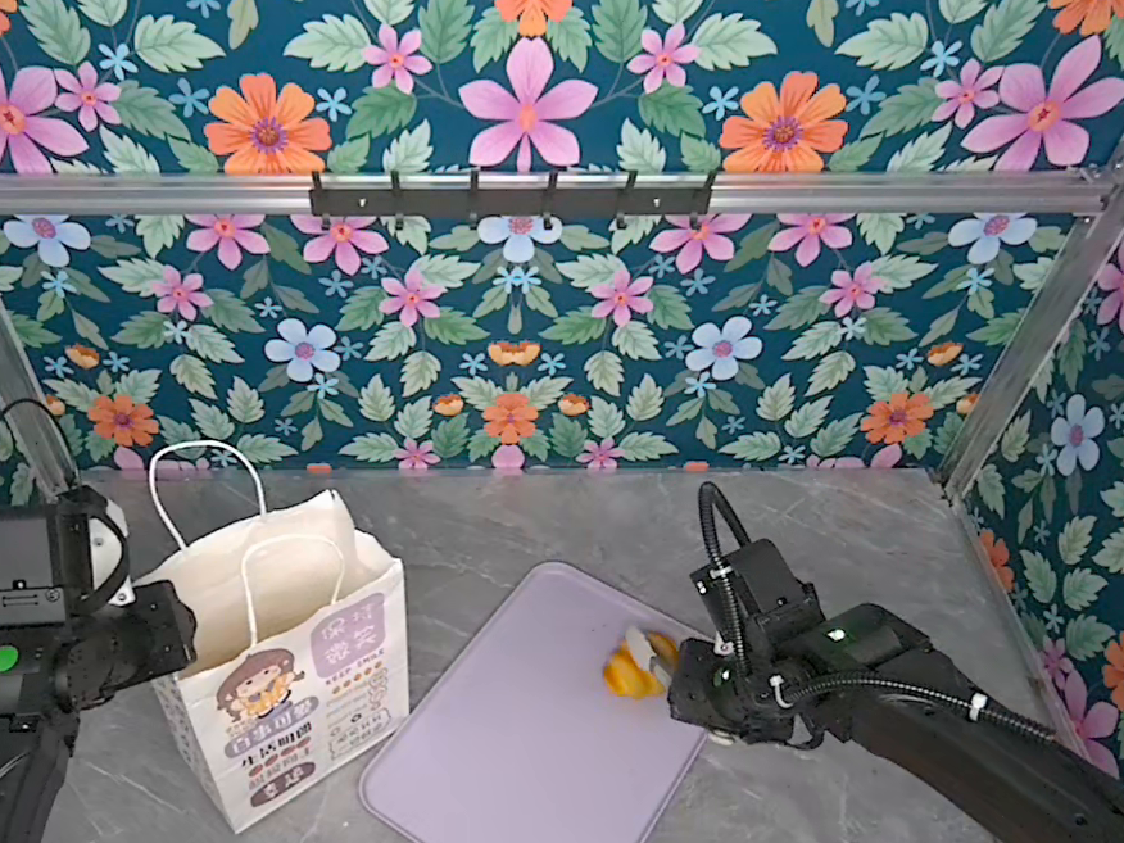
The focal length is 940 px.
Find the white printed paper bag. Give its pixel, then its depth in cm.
(300, 665), 81.3 cm
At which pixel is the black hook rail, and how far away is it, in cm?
(398, 200), 93.6 cm
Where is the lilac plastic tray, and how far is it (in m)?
(548, 785), 0.950 m
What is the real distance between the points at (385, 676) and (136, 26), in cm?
62.8
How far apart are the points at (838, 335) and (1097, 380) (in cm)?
26.8
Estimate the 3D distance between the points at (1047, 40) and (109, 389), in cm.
104.9
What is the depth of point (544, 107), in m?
0.90
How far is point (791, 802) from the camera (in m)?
0.95
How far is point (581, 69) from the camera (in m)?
0.87
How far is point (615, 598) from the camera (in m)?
1.10
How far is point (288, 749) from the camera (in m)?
0.88
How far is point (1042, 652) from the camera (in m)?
1.11
